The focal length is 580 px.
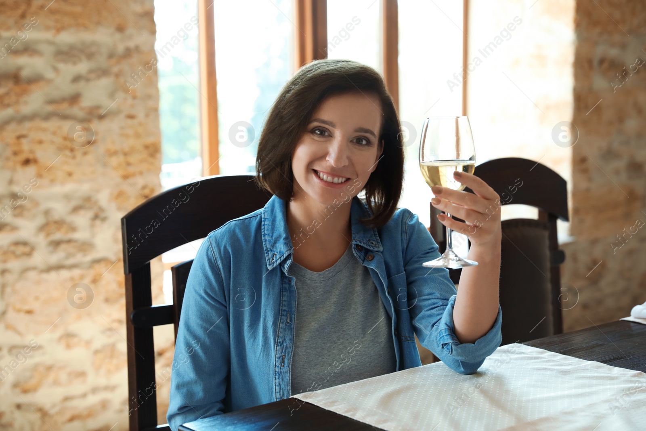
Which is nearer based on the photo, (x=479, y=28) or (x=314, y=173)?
(x=314, y=173)

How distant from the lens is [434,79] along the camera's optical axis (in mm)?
2998

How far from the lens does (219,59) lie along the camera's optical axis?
2.38 metres

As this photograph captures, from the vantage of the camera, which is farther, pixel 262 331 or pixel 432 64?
pixel 432 64

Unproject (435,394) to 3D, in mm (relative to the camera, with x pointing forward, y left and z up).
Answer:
(848, -166, -263)

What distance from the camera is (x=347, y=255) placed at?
49.4 inches

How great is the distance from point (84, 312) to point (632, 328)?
61.2 inches

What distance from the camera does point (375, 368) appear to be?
1194mm

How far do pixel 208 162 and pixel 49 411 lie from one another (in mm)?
1100

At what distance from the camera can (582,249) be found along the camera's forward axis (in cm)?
300

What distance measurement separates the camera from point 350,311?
120 centimetres

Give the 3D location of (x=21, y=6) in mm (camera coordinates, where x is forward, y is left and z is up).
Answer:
(1683, 878, 608)

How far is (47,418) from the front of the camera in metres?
1.83

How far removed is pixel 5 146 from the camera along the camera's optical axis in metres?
1.69

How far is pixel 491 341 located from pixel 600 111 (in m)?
2.41

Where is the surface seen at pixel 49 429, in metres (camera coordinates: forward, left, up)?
(1.84, 0.87, -0.68)

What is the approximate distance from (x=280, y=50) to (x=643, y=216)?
2.20 m

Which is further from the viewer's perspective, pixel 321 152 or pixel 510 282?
pixel 510 282

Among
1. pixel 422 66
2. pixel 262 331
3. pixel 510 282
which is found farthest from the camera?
pixel 422 66

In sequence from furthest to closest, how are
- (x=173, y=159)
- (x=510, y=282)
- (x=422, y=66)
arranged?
1. (x=422, y=66)
2. (x=173, y=159)
3. (x=510, y=282)

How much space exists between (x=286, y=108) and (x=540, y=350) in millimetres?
691

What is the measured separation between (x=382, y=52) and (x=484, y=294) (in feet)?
6.82

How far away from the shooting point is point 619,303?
10.4 feet
